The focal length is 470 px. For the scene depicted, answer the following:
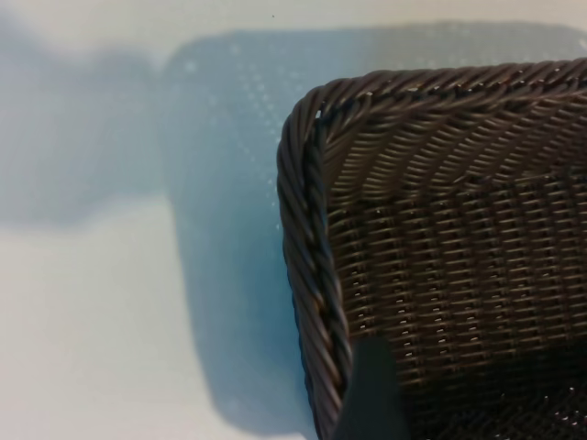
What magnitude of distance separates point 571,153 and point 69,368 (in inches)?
5.73

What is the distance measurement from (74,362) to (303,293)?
0.196 ft

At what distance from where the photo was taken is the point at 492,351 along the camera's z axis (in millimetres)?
138

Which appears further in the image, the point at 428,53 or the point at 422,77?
the point at 428,53

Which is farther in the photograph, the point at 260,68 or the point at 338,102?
the point at 260,68

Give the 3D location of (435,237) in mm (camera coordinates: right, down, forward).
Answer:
(39, 9, 136)

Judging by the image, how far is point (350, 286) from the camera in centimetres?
13.1

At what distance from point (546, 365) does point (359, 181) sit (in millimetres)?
78

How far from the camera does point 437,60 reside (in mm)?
155

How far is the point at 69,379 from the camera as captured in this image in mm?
112

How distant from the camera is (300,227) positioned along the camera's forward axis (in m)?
0.095

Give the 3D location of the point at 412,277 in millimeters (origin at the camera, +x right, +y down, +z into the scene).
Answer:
(32, 20, 135)

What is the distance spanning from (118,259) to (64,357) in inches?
1.00

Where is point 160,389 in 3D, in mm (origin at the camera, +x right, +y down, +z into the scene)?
(-35, 46, 119)

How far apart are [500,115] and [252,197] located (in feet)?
0.219

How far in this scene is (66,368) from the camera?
0.368ft

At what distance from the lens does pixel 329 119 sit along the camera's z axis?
3.83 inches

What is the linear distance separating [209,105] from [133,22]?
0.095ft

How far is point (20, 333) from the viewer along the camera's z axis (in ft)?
0.360

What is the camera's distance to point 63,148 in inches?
4.62

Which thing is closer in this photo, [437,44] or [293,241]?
[293,241]
